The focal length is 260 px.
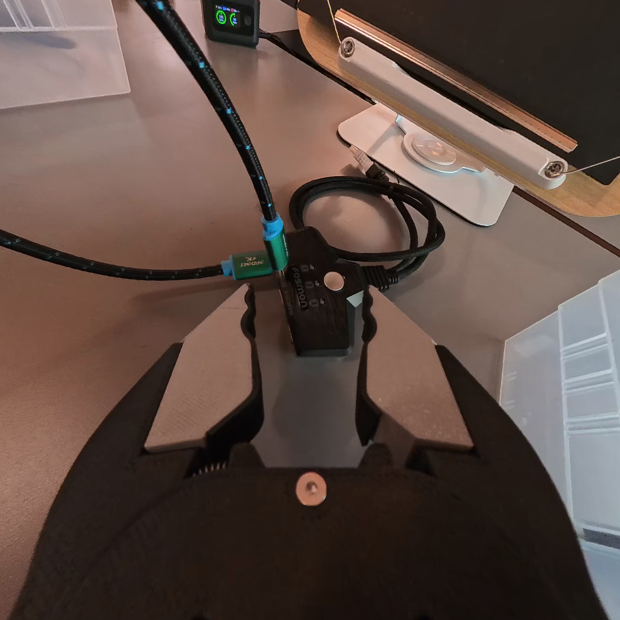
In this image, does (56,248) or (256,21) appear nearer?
(56,248)

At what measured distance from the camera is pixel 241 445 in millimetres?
60

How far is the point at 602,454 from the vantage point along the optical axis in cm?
11.5

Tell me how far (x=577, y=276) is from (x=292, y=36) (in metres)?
0.569

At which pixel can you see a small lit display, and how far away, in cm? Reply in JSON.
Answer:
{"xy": [231, 20], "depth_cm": 36.1}

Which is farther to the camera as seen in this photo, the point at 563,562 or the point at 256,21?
the point at 256,21

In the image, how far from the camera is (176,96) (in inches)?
11.50

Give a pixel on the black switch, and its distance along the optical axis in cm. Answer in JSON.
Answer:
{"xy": [318, 302], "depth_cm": 17.0}

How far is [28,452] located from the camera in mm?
125

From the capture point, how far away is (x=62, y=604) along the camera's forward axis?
39 millimetres

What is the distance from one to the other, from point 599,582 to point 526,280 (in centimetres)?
24.9

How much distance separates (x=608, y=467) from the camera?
110 millimetres

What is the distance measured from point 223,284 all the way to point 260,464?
15.5cm

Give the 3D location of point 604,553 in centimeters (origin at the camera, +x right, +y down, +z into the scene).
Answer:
(11.1, 9.2, 9.8)

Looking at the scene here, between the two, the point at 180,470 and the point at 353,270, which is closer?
the point at 180,470

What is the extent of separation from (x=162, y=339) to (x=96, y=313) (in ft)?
0.144

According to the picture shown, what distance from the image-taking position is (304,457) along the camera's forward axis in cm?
15.0

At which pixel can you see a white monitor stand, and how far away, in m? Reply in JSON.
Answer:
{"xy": [436, 158], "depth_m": 0.329}

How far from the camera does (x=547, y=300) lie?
0.262 m

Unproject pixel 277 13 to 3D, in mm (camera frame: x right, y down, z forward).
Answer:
(-61, -554, 486)
